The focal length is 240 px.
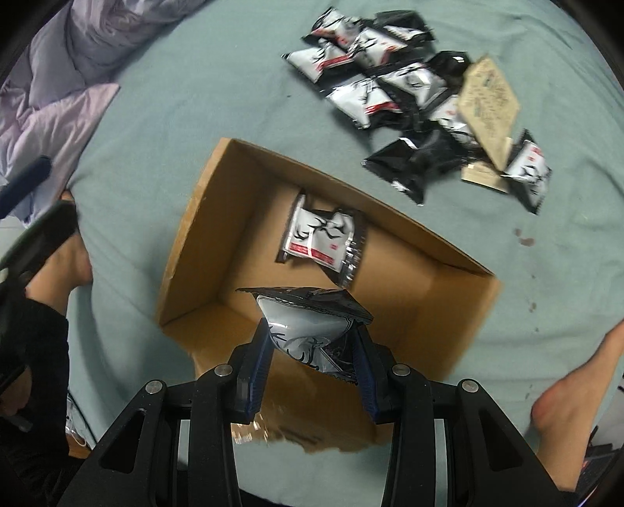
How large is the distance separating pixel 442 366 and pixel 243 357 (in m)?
0.111

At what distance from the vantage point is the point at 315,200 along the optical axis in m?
0.183

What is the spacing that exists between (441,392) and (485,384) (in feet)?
0.588

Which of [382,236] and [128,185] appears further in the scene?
[128,185]

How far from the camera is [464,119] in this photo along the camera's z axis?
0.127 meters

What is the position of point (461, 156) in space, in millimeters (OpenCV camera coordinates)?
(113, -81, 142)

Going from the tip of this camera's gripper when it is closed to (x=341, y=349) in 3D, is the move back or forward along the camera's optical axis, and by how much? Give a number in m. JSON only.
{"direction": "back", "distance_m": 0.028}

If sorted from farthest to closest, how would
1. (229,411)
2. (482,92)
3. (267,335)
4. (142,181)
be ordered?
(142,181), (482,92), (267,335), (229,411)

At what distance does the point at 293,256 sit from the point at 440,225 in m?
0.122

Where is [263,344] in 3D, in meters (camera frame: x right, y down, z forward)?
(-0.019, 0.032, 0.089)

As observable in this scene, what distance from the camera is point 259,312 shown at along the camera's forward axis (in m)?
0.203

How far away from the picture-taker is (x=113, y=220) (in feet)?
0.766

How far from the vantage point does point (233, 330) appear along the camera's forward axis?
183 millimetres

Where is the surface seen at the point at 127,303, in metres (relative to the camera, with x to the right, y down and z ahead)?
(-0.232, 0.050, 0.236)

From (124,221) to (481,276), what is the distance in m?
0.355

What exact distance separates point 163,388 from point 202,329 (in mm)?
109

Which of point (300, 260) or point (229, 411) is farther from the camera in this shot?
point (300, 260)

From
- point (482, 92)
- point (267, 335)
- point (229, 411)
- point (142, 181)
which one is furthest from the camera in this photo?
point (142, 181)

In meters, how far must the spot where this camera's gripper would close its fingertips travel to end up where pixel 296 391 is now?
0.058

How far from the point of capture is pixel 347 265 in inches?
6.77

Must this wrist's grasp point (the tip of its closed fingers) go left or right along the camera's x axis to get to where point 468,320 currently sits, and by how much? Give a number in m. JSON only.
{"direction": "right", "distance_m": 0.089}

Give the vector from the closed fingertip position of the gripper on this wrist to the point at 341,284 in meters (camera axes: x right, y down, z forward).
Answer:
(0.022, -0.021, 0.049)

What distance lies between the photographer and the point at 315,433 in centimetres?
12.7

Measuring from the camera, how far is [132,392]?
0.254 m

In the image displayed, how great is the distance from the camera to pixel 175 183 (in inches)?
8.24

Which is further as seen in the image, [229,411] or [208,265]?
[208,265]

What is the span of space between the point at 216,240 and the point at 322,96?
15.5cm
